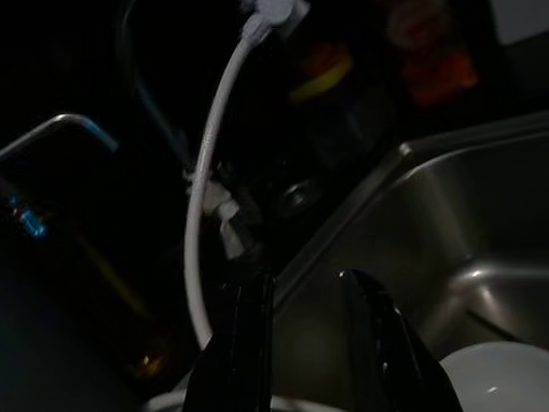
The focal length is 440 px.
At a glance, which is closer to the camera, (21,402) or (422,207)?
(21,402)

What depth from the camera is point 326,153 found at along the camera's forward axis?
589mm

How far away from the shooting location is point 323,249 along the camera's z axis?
0.476m

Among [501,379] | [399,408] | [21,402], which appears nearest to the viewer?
[399,408]

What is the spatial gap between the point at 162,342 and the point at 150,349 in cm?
1.3

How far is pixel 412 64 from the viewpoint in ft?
1.867

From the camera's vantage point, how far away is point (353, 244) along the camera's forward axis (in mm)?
491

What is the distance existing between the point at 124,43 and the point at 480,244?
45.3 centimetres

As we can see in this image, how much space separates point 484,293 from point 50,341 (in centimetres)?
47.2

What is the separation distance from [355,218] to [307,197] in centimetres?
6.7

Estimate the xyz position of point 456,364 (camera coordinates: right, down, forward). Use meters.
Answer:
(0.179, 0.155, 0.430)

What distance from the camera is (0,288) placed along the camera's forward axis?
11.53 inches

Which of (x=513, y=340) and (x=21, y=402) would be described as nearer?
(x=21, y=402)

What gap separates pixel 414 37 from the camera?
21.84 inches

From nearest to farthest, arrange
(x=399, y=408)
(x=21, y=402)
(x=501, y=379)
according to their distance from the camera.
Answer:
(x=399, y=408) < (x=21, y=402) < (x=501, y=379)

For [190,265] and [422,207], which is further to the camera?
[422,207]

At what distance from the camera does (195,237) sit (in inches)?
13.12

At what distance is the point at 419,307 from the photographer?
533mm

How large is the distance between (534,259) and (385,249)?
0.175 meters

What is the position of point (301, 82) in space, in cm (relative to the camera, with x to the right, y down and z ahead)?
(3.4, -15.6, 56.6)

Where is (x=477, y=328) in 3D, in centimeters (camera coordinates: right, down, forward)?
(23.4, 14.2, 50.9)

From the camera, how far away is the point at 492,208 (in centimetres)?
51.5

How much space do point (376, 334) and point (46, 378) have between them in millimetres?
299
